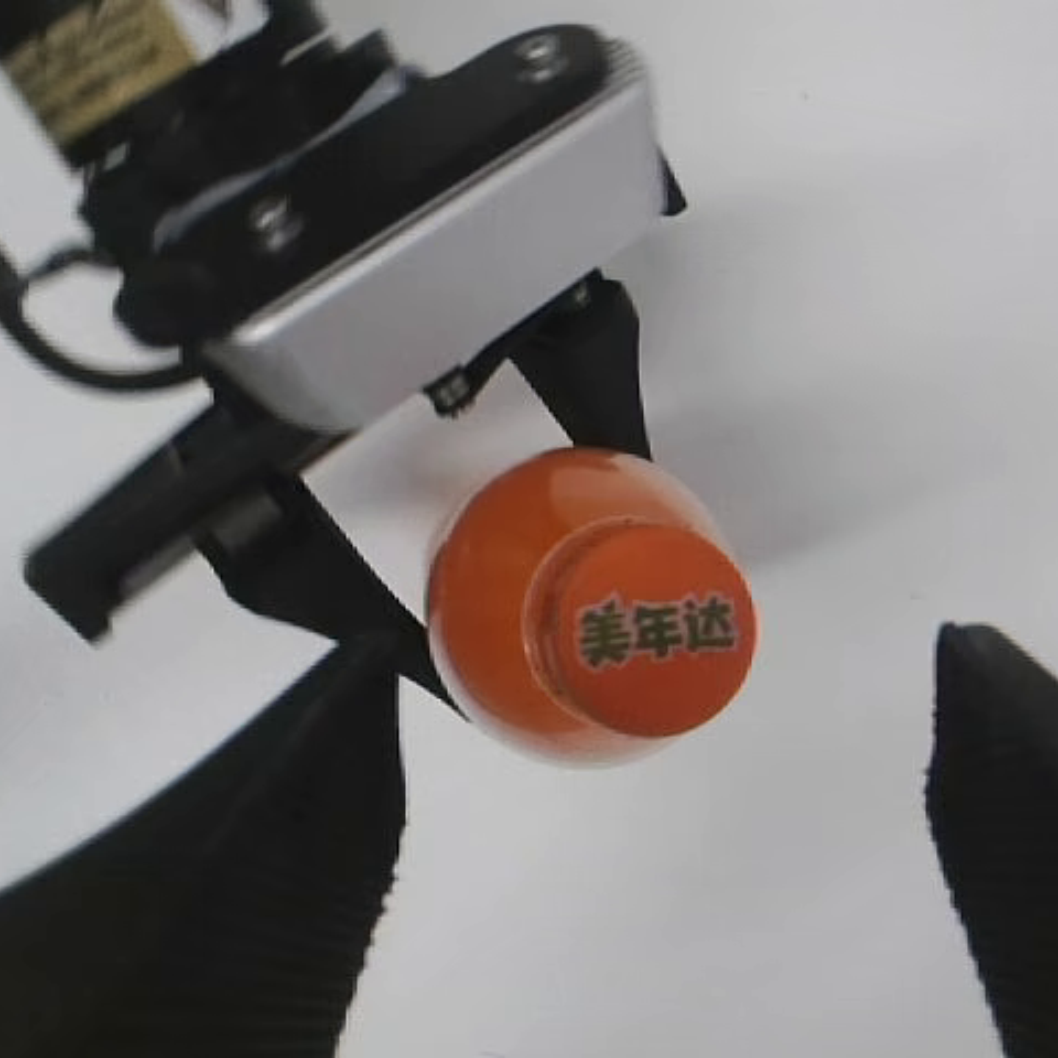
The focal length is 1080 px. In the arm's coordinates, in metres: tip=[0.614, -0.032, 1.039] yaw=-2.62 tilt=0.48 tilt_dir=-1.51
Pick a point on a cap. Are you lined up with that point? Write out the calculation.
Cap: pixel (640, 629)
Where the gripper would land: (628, 676)
Offset right in the image ≈ 0.002 m
Offset up in the image ≈ 0.007 m
Image right, in the arm's axes = (cos(yaw), sin(yaw)) = (cos(-2.62), sin(-2.62)) = (-0.867, -0.498)
Image up, in the arm's axes = (-sin(yaw), cos(yaw)) = (0.498, -0.867)
Move = offset right · image right + offset up · image up = 0.002 · (-0.867, -0.498) + 0.007 · (0.498, -0.867) = (0.002, -0.007) m
Goal = tip + move = (0.614, -0.032) + (0.002, -0.007) = (0.616, -0.039) m
Distance to move = √(0.002² + (-0.007)²) = 0.007 m
Lined up (within 0.02 m)? 0.007 < 0.02, so yes
